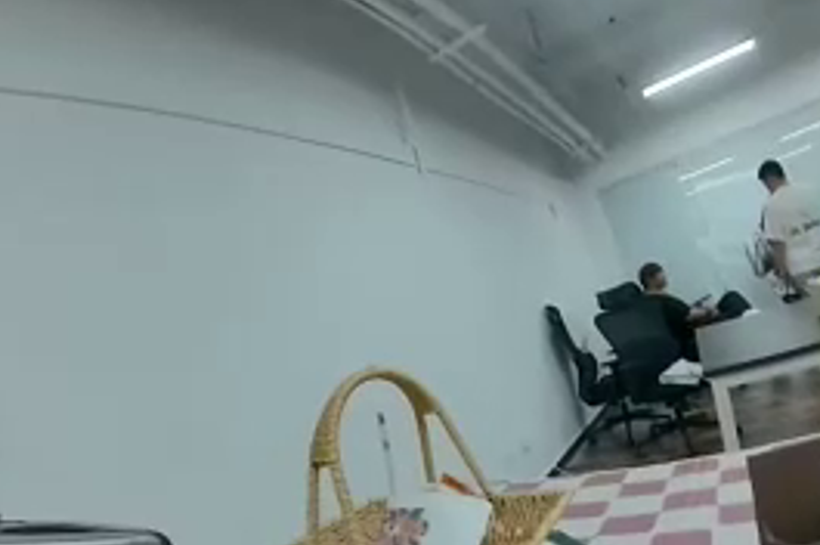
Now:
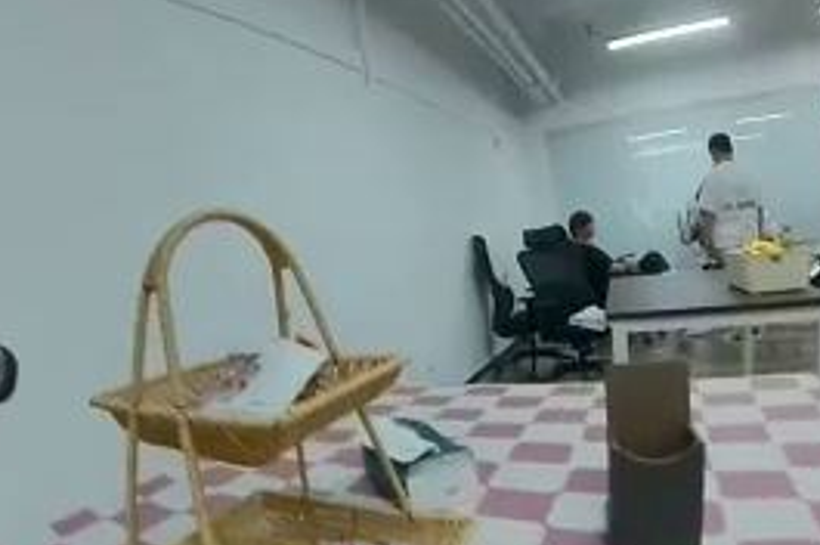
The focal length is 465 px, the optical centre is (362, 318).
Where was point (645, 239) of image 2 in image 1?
[717, 279]
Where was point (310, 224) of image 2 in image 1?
[394, 325]
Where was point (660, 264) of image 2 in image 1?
[740, 304]
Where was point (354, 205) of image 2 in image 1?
[427, 297]
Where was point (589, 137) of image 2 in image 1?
[641, 186]
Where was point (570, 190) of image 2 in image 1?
[633, 242]
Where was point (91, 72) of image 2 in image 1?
[166, 204]
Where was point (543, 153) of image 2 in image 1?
[598, 210]
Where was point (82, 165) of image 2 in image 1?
[168, 294]
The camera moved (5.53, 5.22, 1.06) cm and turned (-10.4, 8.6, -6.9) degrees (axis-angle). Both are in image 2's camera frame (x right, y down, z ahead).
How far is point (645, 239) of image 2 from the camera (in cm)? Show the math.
Same point in image 1: (717, 279)
Lens distortion: too large to triangulate
Estimated depth ~ 445.8 cm
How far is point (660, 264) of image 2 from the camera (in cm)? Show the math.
Same point in image 1: (740, 304)
Lens distortion: too large to triangulate
Estimated depth ~ 345.7 cm
